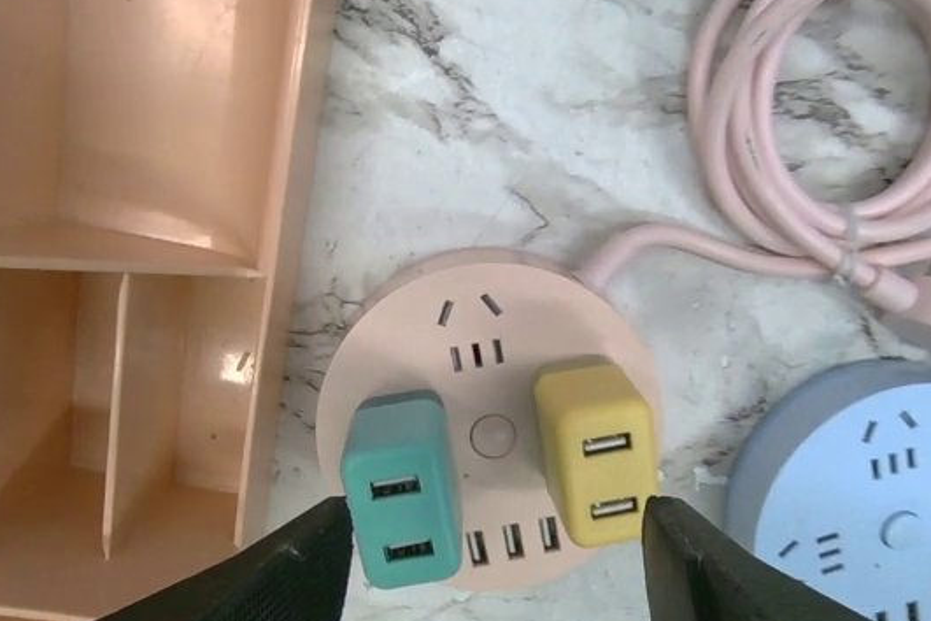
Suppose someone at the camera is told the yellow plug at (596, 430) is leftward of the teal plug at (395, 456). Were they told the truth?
no
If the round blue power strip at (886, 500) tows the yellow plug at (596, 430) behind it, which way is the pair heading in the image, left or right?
right
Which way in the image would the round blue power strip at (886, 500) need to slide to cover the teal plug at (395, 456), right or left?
left
